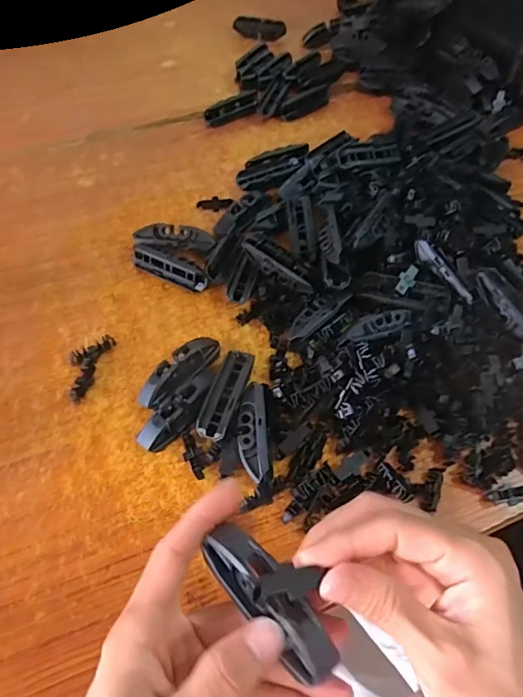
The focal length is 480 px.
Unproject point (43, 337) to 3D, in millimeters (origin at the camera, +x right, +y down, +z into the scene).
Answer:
(-172, -9, 381)

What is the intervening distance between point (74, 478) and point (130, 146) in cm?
36.5

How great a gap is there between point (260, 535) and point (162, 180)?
0.360m

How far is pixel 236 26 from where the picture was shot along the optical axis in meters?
0.664

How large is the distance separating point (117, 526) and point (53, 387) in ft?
0.383

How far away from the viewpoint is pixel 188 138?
1.755 feet

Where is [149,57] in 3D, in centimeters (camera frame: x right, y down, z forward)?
(-14.5, -37.6, 62.4)

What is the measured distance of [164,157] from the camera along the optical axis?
1.687 ft

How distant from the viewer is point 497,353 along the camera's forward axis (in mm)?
368

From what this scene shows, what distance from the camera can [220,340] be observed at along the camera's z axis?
38.8 centimetres

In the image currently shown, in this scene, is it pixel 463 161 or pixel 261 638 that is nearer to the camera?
pixel 261 638

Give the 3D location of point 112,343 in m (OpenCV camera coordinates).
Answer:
(-0.117, -0.004, 0.379)

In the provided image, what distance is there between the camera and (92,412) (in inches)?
13.63

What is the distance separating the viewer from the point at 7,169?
49.2cm

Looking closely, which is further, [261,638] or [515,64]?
[515,64]

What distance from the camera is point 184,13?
2.278ft

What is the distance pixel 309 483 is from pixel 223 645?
137 millimetres

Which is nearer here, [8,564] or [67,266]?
[8,564]

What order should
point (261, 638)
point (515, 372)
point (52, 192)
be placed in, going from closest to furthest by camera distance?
point (261, 638), point (515, 372), point (52, 192)

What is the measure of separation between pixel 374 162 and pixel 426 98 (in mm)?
187

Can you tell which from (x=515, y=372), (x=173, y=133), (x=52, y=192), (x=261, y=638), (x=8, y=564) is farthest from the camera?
(x=173, y=133)

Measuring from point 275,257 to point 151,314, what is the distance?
112mm

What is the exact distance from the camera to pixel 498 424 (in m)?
0.351
